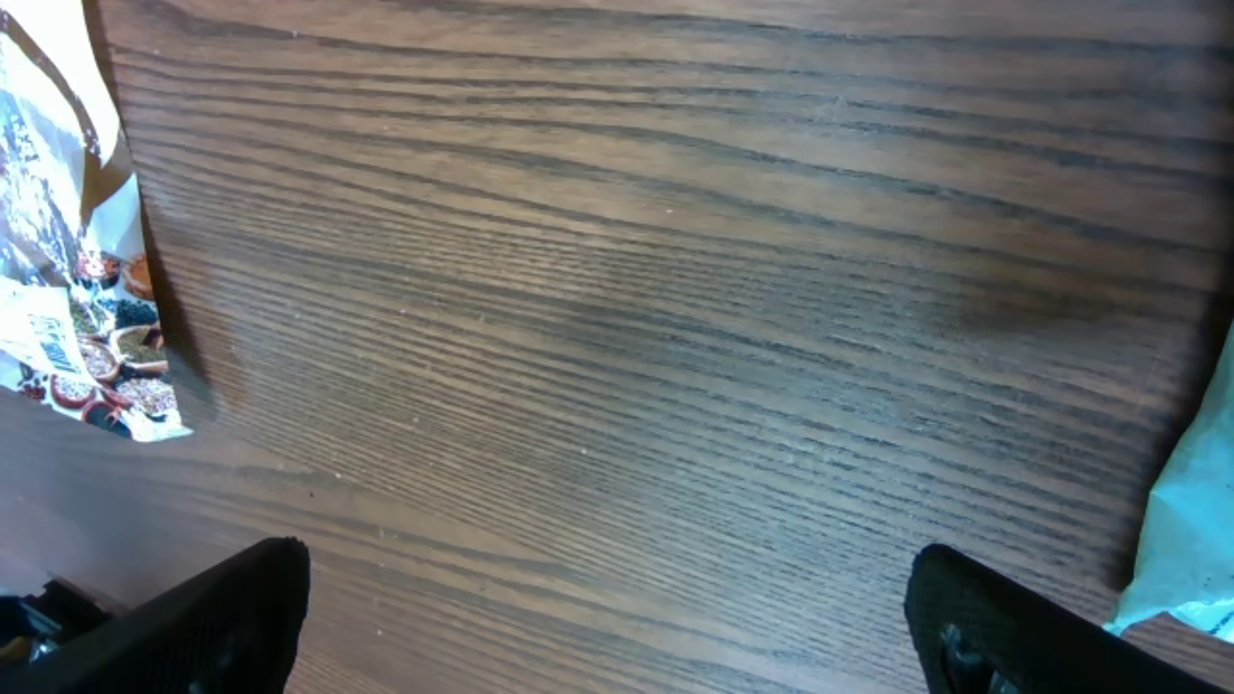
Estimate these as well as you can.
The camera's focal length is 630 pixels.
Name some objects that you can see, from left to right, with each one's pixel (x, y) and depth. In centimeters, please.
- printed snack bag: [81, 336]; 21.3 cm
- teal plastic bag: [1184, 558]; 10.4 cm

